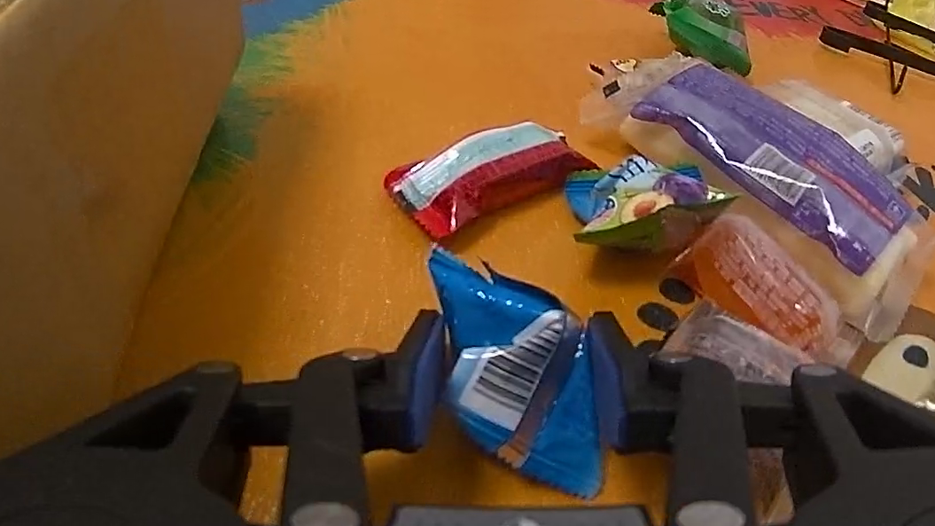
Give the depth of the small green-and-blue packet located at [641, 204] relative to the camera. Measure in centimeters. Close to 19.3 centimeters.
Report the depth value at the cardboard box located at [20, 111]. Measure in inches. Estimated at 3.5 inches.
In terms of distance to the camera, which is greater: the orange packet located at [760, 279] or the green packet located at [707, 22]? The more distant is the green packet.
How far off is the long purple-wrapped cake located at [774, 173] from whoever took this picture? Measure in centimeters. Somewhere near 21.2 centimeters.
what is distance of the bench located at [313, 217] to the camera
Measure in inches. I'd estimate 8.1 inches.
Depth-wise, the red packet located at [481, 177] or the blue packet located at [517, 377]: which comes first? The closer one is the blue packet.
